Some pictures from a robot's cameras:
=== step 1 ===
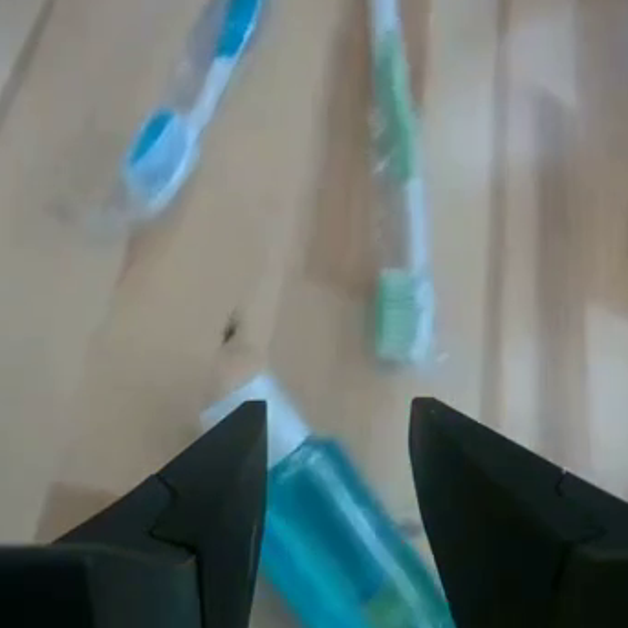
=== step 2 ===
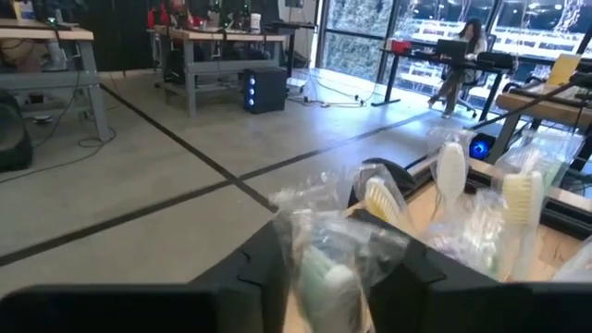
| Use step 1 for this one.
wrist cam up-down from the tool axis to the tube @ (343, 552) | down by 4.8 cm |
